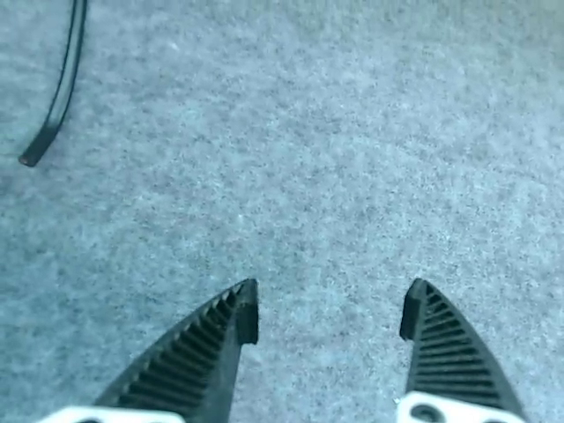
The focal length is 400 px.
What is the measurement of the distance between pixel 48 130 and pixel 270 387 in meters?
0.13

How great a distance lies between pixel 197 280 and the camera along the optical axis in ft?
0.50

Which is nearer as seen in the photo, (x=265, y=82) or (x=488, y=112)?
(x=265, y=82)

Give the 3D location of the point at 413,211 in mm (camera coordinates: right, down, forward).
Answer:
(58, -1, 190)

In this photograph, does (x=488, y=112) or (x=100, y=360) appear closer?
(x=100, y=360)

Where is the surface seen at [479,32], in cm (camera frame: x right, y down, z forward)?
(11.3, -10.9, 24.1)

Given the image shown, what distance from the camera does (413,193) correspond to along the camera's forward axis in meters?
0.19

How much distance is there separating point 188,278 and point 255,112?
0.08 metres

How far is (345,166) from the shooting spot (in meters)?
0.19

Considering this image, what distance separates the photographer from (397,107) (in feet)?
0.67

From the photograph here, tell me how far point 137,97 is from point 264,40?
0.222 ft

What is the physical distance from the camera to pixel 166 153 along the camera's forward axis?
16.3 centimetres

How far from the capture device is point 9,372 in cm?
12.8

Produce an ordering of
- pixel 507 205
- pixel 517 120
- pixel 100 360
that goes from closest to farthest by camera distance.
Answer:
pixel 100 360 → pixel 507 205 → pixel 517 120

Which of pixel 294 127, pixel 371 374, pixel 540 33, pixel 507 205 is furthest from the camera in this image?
pixel 540 33

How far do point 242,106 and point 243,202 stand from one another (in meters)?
0.04

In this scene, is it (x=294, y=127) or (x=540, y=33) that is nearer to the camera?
(x=294, y=127)

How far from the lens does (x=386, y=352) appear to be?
0.17 metres

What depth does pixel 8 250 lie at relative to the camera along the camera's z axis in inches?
5.41

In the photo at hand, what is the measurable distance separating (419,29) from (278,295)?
0.17 m

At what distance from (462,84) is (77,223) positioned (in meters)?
0.20

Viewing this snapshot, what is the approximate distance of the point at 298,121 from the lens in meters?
0.18

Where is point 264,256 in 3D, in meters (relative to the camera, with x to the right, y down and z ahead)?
(-0.011, 0.018, 0.163)
